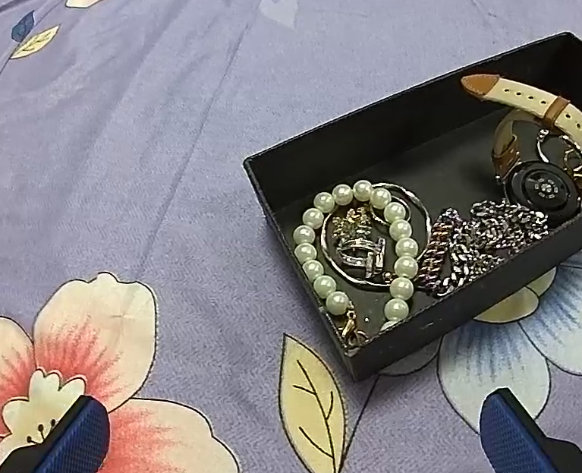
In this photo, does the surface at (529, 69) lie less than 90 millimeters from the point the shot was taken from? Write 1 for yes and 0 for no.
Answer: 0
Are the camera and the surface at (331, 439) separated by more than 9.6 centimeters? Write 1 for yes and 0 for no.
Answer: 1
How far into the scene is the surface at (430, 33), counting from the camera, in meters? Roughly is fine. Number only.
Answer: 0.28
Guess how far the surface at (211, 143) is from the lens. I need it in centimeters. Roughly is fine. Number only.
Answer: 25
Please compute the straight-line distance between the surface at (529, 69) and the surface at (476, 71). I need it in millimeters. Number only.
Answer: 43
